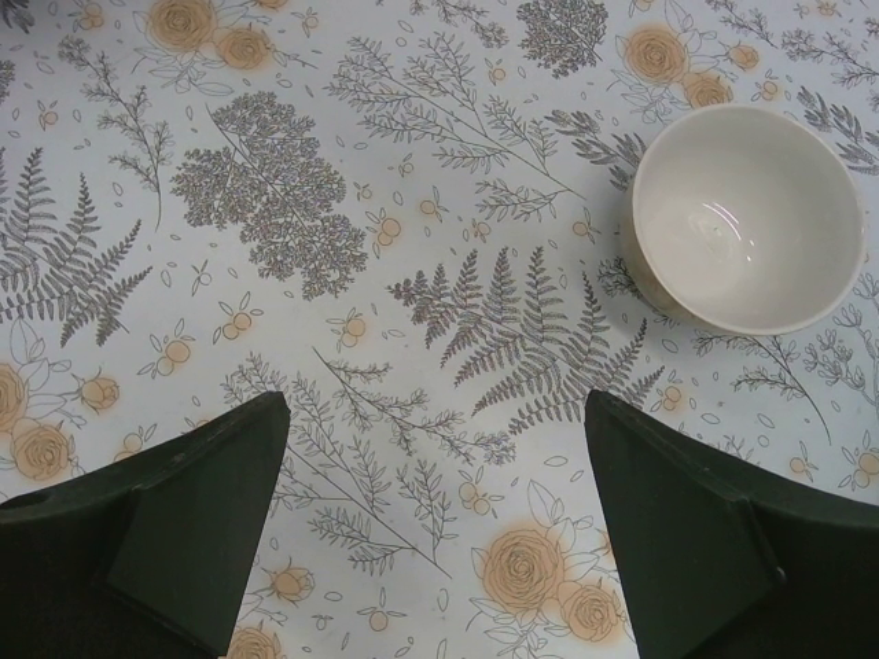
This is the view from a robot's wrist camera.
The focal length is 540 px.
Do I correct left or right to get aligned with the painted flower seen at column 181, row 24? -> Left, that's it.
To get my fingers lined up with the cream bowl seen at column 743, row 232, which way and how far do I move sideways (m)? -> About 0.176 meters to the right.
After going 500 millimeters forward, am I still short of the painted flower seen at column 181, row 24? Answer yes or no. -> No
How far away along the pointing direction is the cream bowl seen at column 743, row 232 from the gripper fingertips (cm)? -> Around 16.4 centimeters forward.
